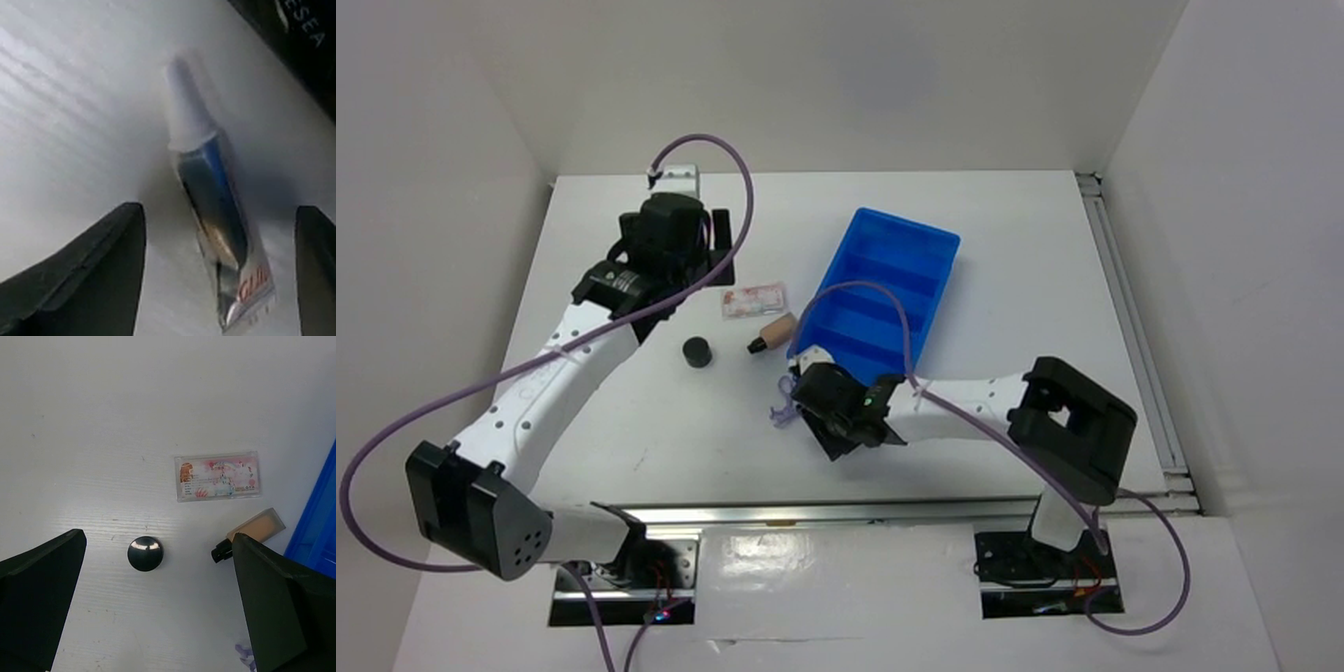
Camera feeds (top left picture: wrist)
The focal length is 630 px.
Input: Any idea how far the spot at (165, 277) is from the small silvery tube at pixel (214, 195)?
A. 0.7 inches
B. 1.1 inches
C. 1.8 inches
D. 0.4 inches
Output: B. 1.1 inches
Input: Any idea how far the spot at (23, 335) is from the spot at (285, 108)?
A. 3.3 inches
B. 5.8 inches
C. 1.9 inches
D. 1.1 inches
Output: A. 3.3 inches
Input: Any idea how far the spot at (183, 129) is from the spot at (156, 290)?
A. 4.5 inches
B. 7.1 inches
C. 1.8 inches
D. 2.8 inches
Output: C. 1.8 inches
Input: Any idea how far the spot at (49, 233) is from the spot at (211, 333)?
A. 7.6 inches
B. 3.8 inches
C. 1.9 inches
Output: C. 1.9 inches
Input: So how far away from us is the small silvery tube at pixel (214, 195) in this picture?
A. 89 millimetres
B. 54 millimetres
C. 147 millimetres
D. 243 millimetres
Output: C. 147 millimetres
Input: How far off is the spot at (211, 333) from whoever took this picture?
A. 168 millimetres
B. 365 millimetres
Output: A. 168 millimetres
